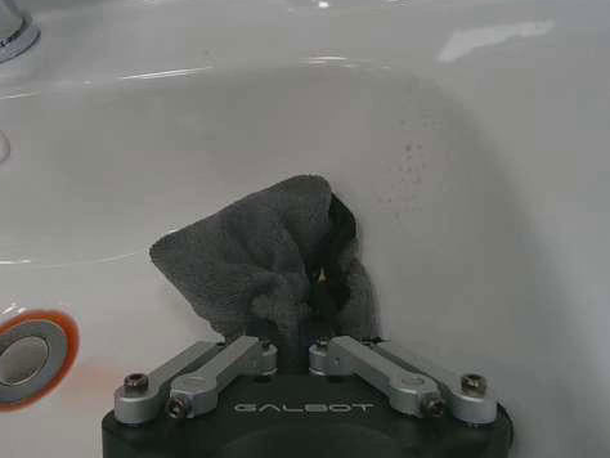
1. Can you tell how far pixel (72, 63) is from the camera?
Maybe 27 centimetres.
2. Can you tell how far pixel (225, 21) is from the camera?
Maybe 28 centimetres.
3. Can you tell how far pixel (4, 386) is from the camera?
Maybe 28 centimetres.
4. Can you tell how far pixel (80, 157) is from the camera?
Maybe 28 centimetres.
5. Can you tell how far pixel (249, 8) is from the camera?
Maybe 28 centimetres.
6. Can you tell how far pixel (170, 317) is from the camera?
Maybe 29 centimetres.
